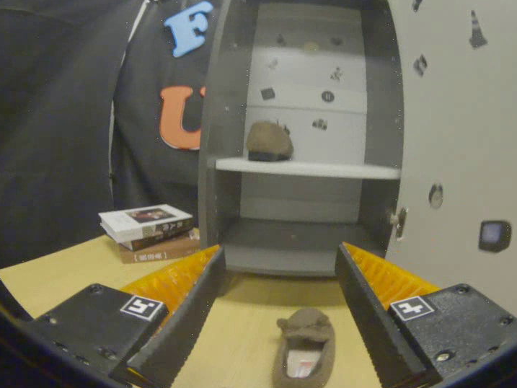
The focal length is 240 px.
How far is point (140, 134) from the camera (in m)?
0.882
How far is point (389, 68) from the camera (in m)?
0.447
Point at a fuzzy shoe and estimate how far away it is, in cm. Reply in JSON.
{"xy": [267, 137], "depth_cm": 44.8}
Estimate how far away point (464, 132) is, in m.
0.213
